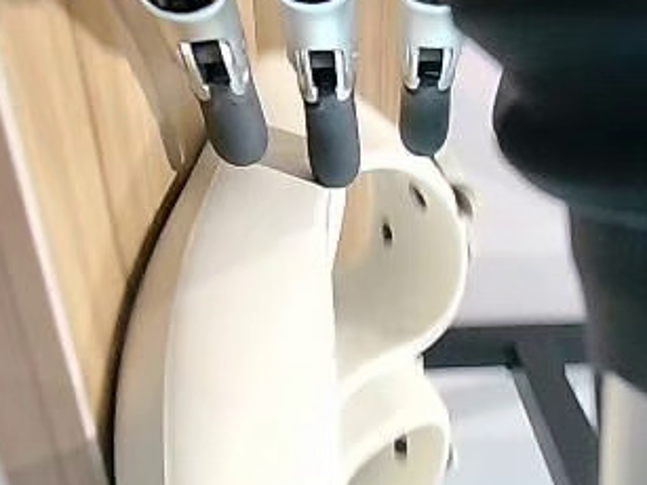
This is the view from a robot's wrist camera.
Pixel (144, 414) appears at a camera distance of 100 mm.
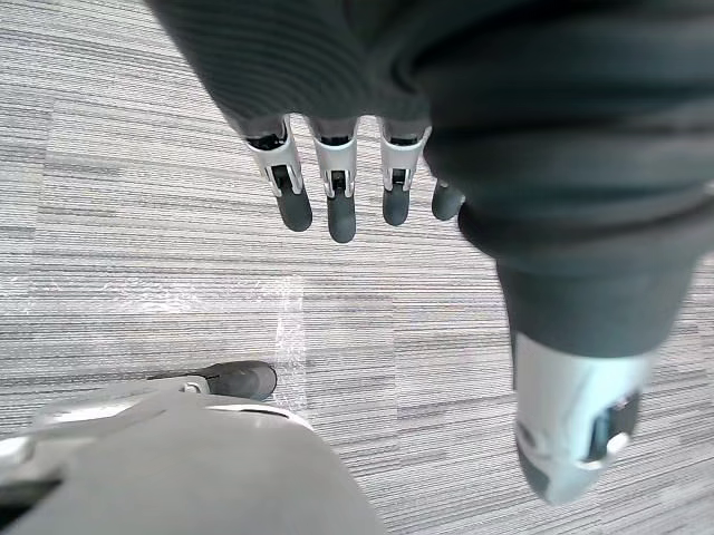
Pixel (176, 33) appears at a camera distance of 63 mm.
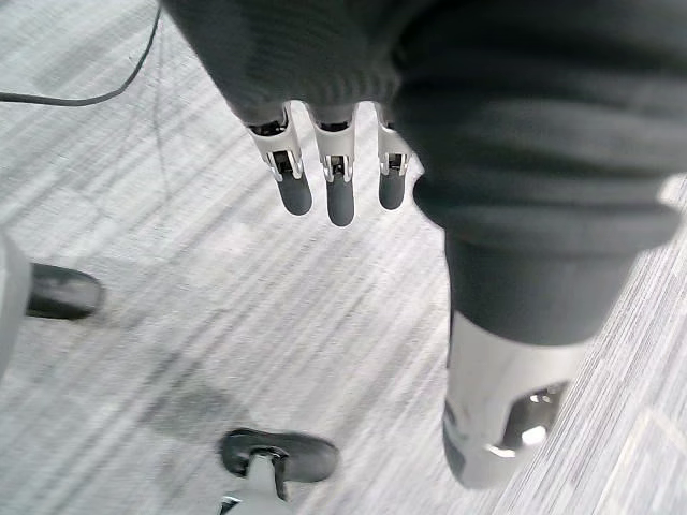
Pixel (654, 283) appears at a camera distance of 874 mm.
